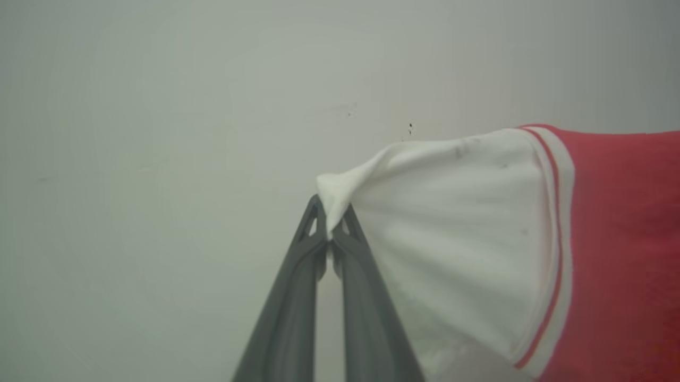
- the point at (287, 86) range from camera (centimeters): 40.2
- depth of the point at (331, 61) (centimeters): 41.5
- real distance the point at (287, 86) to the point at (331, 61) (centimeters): 8.1
